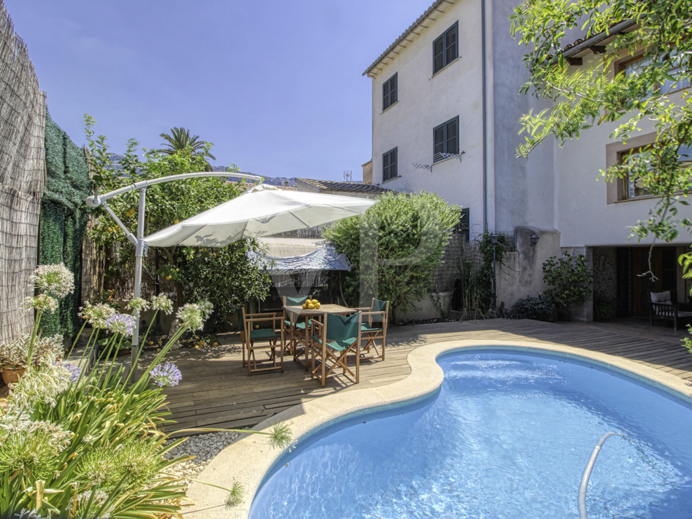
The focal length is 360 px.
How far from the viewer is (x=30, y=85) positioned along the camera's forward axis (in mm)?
5608

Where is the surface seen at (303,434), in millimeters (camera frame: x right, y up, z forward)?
(-519, -2110, 4382)

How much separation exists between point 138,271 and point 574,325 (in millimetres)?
12435

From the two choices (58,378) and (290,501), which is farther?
(290,501)

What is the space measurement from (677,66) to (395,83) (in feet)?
56.7

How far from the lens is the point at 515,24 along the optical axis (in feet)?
8.40

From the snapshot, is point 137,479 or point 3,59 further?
point 3,59

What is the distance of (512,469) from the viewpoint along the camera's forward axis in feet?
14.4

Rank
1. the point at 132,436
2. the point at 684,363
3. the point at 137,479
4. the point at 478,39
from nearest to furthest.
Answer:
the point at 137,479, the point at 132,436, the point at 684,363, the point at 478,39

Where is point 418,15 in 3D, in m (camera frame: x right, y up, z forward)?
(3.03, 10.21, 15.35)

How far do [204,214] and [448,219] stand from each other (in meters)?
7.40

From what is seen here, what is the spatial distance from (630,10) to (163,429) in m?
5.68

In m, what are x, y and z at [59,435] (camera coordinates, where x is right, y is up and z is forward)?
(-1.23, -0.76, 1.55)

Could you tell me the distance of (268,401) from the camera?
529 centimetres

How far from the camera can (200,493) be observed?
3.19 metres

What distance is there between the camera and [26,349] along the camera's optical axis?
16.3 feet

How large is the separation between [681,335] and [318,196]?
11.3m

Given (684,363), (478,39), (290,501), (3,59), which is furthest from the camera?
(478,39)

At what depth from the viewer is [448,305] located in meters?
12.7

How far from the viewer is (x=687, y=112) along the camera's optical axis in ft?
8.27

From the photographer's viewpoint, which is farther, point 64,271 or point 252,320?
point 252,320

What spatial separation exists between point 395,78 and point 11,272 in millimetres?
17160

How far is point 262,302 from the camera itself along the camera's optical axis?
423 inches
